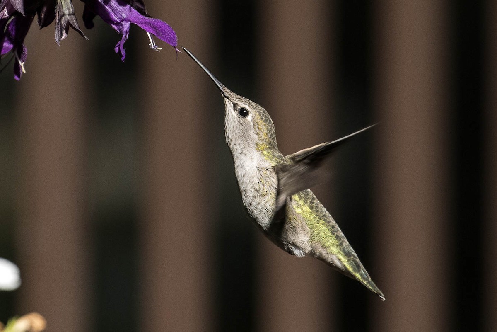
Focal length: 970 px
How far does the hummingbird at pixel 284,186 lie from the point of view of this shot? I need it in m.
0.280 m
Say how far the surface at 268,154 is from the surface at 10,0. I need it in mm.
110 mm
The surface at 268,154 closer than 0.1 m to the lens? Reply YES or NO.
NO
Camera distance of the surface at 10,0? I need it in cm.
21.5 cm
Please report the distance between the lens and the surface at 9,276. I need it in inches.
9.8 in
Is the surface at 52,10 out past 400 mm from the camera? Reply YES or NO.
NO
